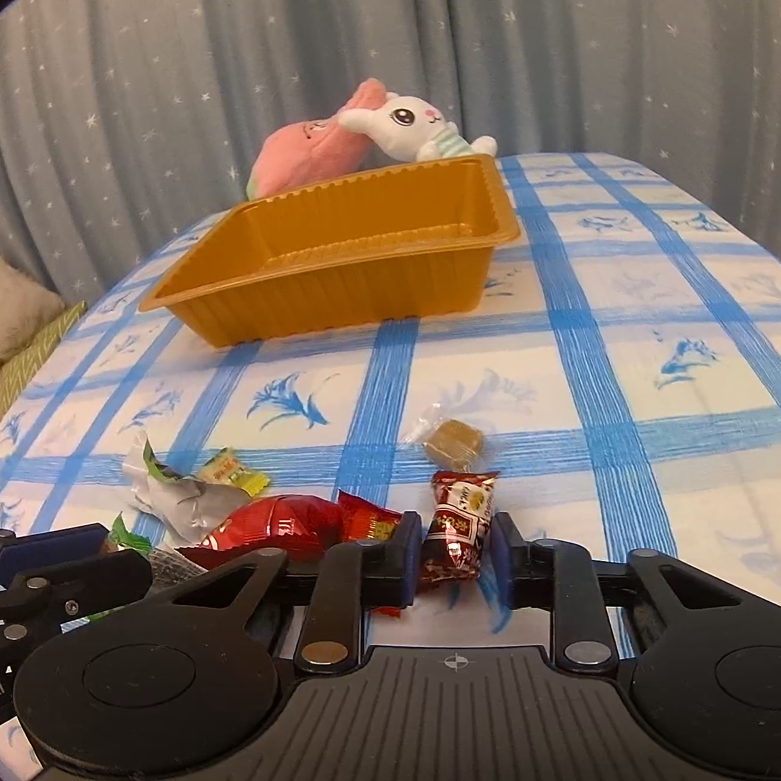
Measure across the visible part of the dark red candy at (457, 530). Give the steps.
Real size ≈ 3.7 cm
Endpoints: (451, 581), (465, 473)
Size in pixels = √((465 − 451)² + (581 − 473)²) = 109 px
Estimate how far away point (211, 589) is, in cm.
7.1
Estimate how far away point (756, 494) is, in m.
0.161
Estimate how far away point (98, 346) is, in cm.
36.7
